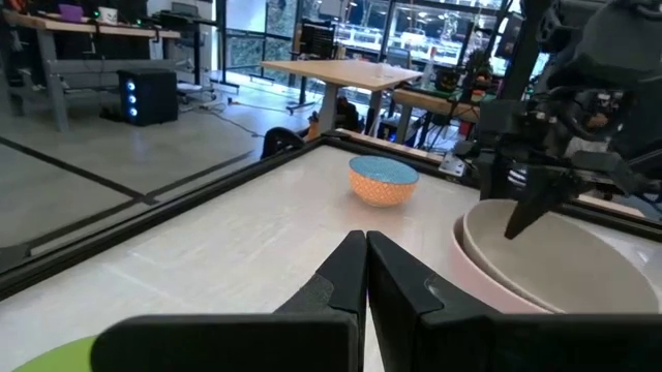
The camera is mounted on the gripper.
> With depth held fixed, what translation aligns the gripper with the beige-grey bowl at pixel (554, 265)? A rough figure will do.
The lateral and vertical move bringing the gripper in line with the beige-grey bowl at pixel (554, 265) is 23 centimetres right and 15 centimetres down.
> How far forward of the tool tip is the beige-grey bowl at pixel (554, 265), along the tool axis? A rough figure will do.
The forward offset of the beige-grey bowl at pixel (554, 265) from the gripper's fingertips along the gripper's axis is 22 centimetres.
